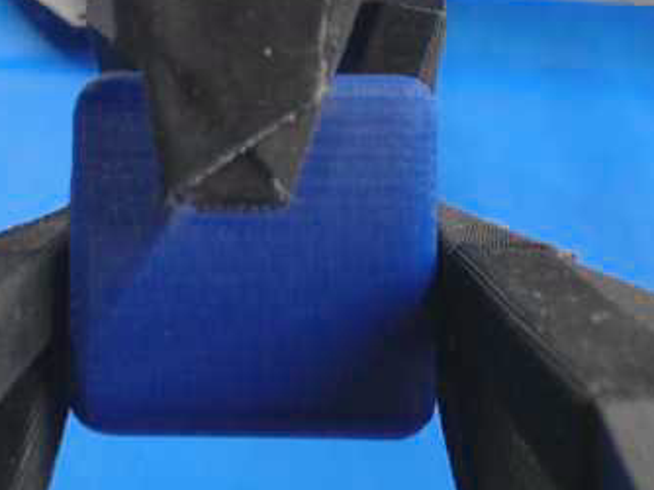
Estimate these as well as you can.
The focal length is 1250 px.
1. Estimate the camera's range to pixel (445,251).
Approx. 146 mm.
2. Estimate how far from the lens pixel (496,359) is.
Approx. 127 mm.
3. Depth reading at pixel (380,134)?
Approx. 150 mm.
4. What's the extra depth of pixel (257,259) beyond pixel (641,381)?
Approx. 49 mm.
5. Along the viewing direction, how far away is pixel (566,353)?
Approx. 107 mm.
6. Pixel (374,461) — depth?
Approx. 474 mm.
7. What is the direct line distance between pixel (257,259) and pixel (374,461)?
Approx. 336 mm.
